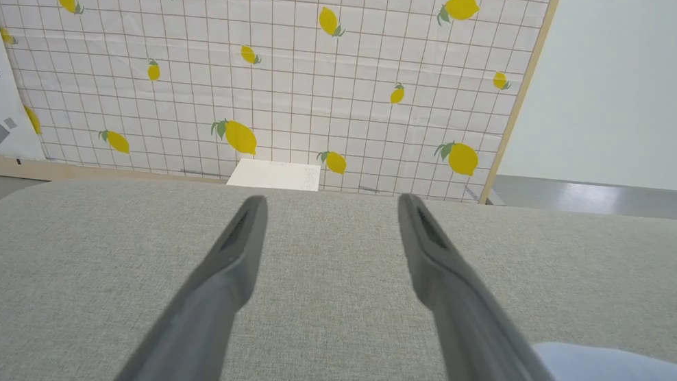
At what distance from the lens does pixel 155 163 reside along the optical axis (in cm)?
92.8

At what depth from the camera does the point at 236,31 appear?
2.428ft

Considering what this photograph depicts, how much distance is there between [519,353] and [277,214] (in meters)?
0.302

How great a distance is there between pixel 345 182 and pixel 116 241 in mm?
695

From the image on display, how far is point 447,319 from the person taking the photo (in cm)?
8.3

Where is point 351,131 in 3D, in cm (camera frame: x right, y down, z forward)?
(3.3, -15.4, 87.3)

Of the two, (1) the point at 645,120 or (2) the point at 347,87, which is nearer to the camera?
(2) the point at 347,87

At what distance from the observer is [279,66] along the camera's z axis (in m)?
0.783

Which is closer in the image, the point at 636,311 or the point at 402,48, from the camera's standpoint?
the point at 636,311

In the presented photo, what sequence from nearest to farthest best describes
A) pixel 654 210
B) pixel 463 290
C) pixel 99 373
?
1. pixel 463 290
2. pixel 99 373
3. pixel 654 210

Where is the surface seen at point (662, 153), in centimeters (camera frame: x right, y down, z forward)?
(104.3, -12.0, 109.2)

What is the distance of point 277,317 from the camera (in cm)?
24.0

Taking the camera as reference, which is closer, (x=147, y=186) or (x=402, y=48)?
(x=147, y=186)

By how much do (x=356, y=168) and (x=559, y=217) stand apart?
566 millimetres

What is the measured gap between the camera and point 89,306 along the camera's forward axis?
0.232 meters

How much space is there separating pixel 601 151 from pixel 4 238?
140.8 cm

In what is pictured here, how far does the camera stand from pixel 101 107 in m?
0.836

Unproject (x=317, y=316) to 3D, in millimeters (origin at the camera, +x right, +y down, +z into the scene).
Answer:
(-16, 91, 245)

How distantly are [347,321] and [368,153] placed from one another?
0.693 meters

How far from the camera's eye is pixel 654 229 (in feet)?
1.353

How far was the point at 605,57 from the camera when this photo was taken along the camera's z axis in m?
0.926

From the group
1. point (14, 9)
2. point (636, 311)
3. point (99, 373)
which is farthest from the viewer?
point (14, 9)

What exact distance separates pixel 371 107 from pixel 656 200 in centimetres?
114.0
